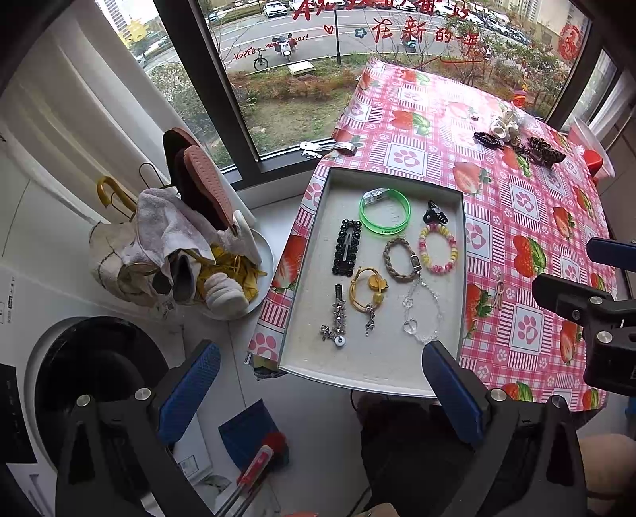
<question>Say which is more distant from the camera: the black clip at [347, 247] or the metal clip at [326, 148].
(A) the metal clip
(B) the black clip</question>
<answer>(A) the metal clip</answer>
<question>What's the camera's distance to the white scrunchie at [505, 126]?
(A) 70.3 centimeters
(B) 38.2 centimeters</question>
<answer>(B) 38.2 centimeters</answer>
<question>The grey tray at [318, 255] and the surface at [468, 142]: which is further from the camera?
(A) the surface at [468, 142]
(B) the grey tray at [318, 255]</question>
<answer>(A) the surface at [468, 142]</answer>
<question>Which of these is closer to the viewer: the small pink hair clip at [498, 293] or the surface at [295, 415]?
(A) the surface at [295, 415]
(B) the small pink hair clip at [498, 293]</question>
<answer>(B) the small pink hair clip at [498, 293]</answer>
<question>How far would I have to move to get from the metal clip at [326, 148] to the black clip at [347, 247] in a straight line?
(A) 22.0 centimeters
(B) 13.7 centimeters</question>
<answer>(A) 22.0 centimeters</answer>
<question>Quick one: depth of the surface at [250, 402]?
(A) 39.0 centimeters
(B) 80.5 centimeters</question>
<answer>(B) 80.5 centimeters</answer>
